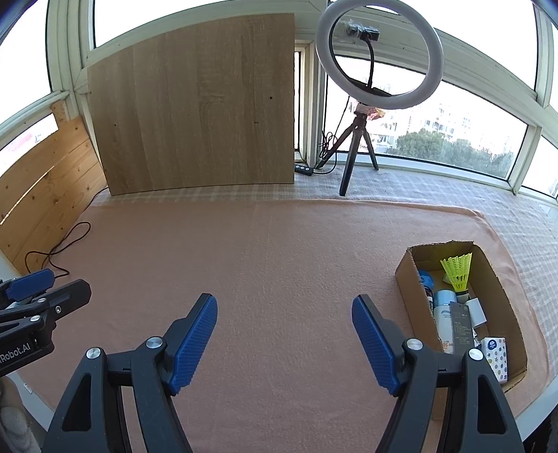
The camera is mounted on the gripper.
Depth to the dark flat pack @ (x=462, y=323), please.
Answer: 227 mm
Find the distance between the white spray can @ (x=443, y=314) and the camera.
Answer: 244 mm
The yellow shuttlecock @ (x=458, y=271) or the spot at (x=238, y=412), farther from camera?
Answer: The yellow shuttlecock @ (x=458, y=271)
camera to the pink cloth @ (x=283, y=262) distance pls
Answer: 370 mm
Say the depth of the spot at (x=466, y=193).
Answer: 536 mm
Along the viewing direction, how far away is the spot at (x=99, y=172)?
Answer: 581 mm
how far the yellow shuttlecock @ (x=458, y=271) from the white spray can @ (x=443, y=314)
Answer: 85 mm
